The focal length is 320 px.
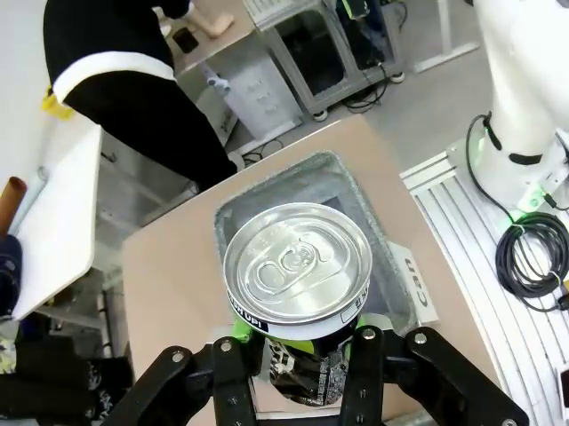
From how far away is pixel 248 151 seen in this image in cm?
185.7

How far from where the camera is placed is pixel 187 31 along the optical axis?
4.267 ft

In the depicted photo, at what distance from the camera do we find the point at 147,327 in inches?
22.77

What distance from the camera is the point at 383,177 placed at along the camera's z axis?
0.517 meters

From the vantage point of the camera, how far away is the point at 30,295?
832mm

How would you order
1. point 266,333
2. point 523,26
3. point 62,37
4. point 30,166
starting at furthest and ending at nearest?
point 30,166 > point 62,37 > point 523,26 > point 266,333

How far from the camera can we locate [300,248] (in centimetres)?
12.0

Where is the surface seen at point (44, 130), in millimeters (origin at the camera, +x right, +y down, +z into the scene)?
(-1386, -507, 1438)

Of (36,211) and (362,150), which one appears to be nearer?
(362,150)

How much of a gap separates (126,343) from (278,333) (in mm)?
1942

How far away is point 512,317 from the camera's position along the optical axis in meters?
0.451

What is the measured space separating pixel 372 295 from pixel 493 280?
0.259 m

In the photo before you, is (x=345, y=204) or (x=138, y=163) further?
(x=138, y=163)

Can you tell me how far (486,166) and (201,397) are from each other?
0.575 meters

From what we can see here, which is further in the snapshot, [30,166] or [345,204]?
[30,166]

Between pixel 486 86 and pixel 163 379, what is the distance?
1.930 m

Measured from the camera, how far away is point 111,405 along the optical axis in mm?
1060

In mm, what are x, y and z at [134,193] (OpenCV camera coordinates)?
(-978, -157, 1943)

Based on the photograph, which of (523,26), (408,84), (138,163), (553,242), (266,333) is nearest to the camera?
(266,333)

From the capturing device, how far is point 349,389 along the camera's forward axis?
87 millimetres

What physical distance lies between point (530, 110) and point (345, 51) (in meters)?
1.249

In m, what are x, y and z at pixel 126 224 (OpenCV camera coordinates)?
(-0.581, 0.022, 1.088)

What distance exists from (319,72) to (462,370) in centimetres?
173.2
